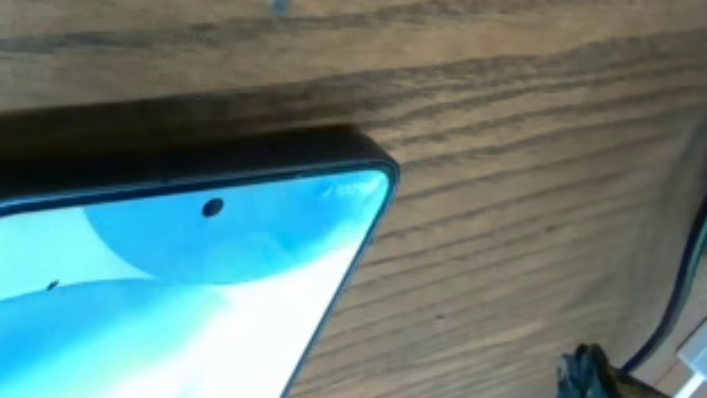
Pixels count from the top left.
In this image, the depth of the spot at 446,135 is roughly 15 cm.
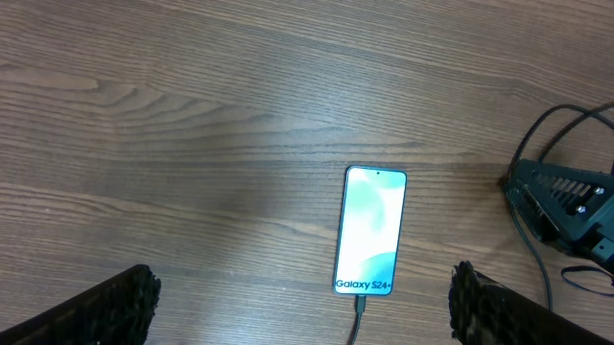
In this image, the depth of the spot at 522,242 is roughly 42 cm.
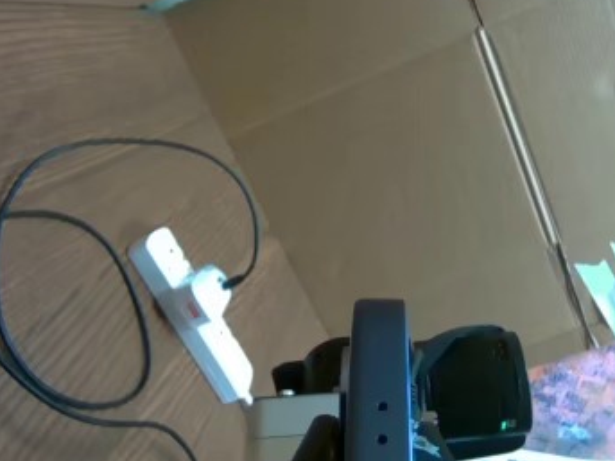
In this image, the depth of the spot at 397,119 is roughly 92 cm.
